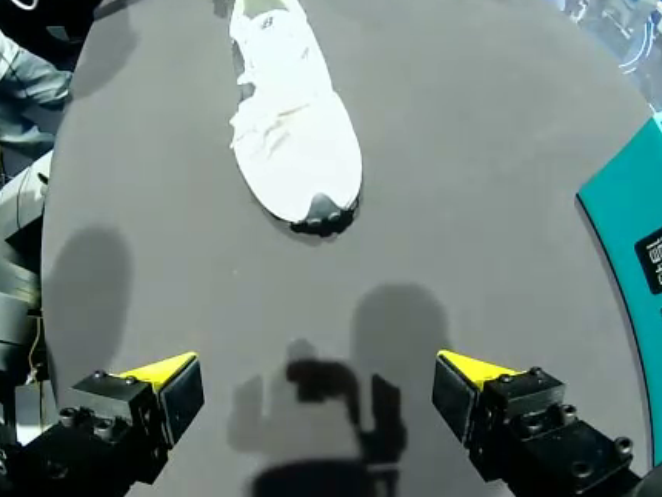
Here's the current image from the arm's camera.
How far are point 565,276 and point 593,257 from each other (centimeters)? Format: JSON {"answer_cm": 4.9}
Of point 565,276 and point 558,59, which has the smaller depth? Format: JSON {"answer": "point 565,276"}
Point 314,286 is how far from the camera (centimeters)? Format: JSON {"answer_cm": 26.4}
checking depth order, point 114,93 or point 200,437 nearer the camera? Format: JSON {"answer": "point 200,437"}
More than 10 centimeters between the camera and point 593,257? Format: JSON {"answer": true}
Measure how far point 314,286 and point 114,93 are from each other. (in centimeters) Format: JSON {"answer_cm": 41.8}
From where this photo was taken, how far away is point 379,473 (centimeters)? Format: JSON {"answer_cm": 21.1}
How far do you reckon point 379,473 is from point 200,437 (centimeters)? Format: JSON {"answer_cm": 14.8}
